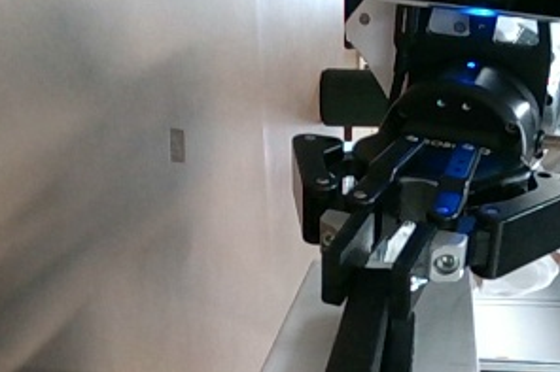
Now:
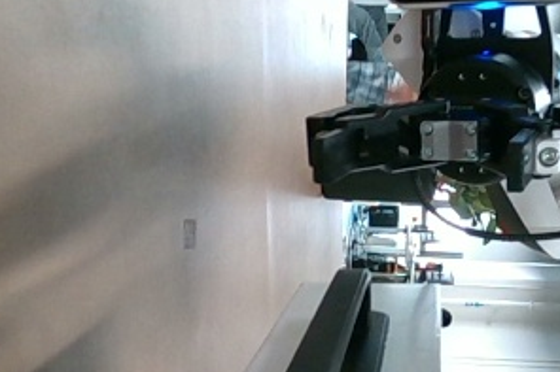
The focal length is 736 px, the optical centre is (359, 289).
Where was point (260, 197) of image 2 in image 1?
[254, 121]
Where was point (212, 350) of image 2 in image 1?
[208, 277]
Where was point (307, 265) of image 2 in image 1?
hidden
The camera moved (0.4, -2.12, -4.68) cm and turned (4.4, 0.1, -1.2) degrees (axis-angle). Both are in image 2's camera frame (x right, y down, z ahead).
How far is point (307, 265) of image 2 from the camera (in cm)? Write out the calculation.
In image 1: hidden, so can't triangulate
Estimated depth ≈ 121.0 cm
